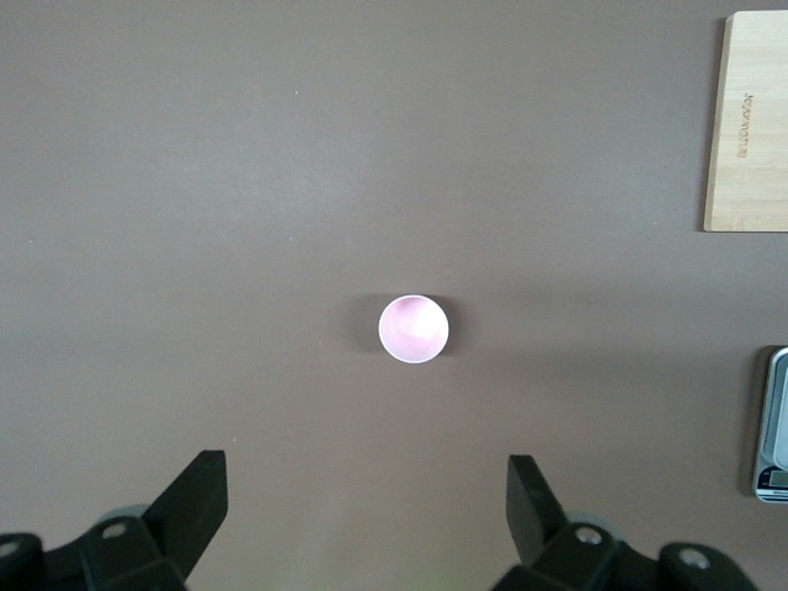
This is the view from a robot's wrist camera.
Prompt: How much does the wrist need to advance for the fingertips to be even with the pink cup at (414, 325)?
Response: Around 16.7 inches

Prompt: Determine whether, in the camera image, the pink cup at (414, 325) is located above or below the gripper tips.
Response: Above

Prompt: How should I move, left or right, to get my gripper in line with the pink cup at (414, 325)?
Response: Right

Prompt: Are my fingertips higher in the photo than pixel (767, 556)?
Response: Yes

